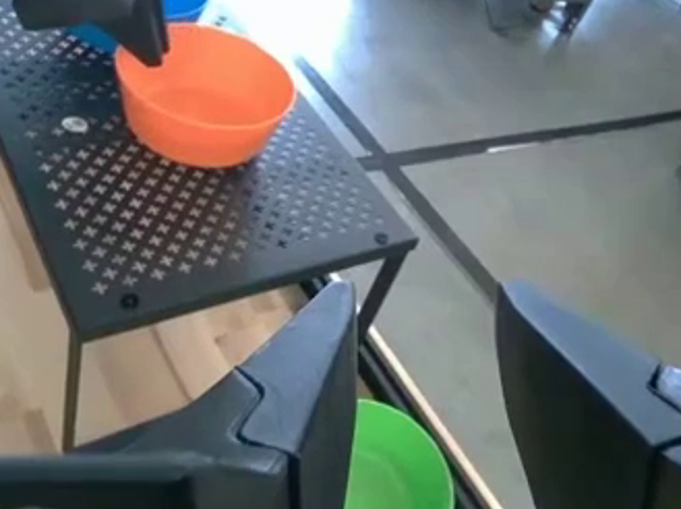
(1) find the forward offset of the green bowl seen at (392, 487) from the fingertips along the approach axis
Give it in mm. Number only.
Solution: 288
